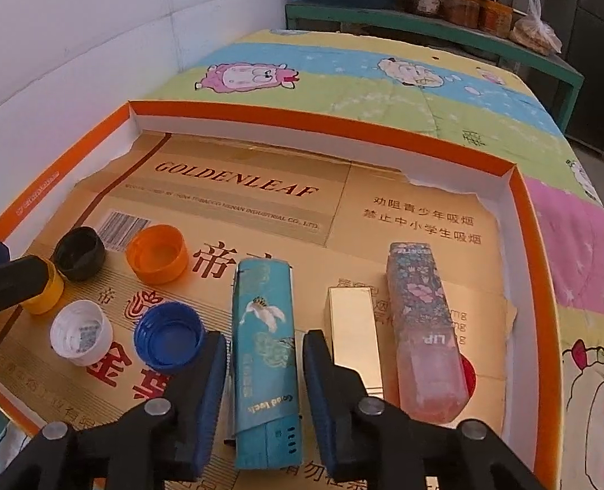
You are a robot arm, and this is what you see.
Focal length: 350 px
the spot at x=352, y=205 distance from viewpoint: 8 inches
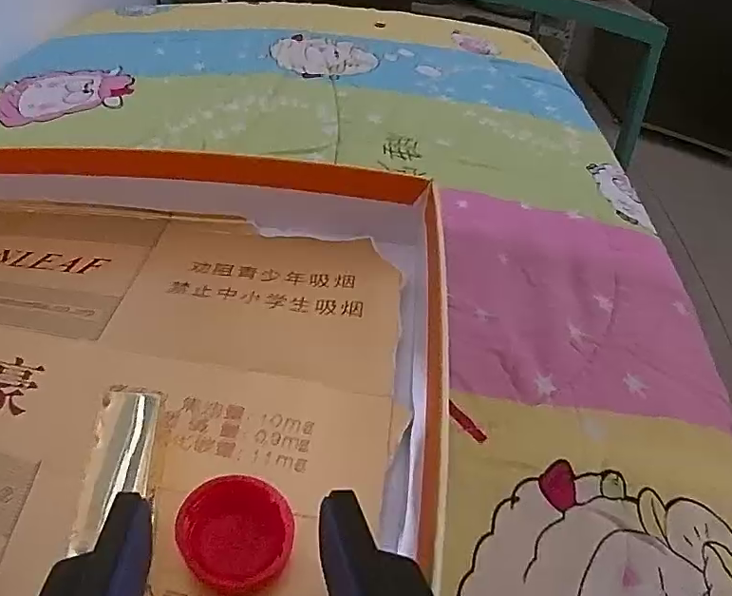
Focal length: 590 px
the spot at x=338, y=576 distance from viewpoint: 4 inches
